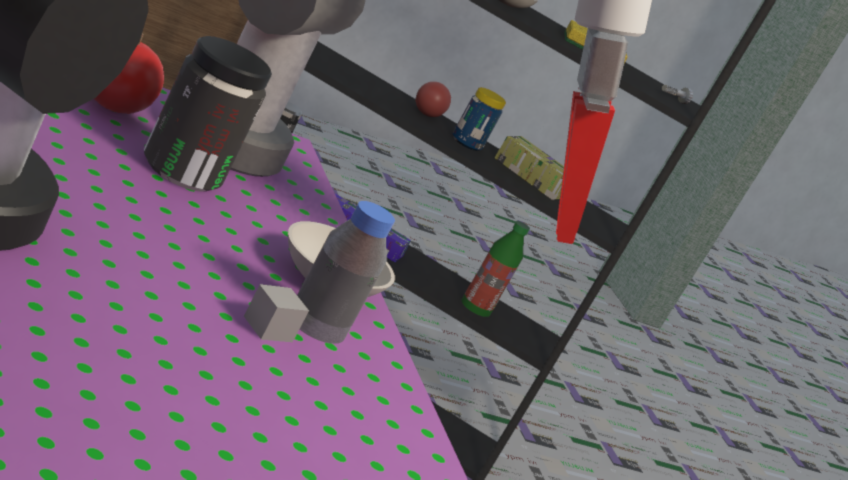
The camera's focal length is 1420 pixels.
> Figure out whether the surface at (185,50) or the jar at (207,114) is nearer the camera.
The jar at (207,114).
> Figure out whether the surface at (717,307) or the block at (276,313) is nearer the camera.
The block at (276,313).
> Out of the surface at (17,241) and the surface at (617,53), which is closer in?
The surface at (17,241).
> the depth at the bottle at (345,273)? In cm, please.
104.0 cm.
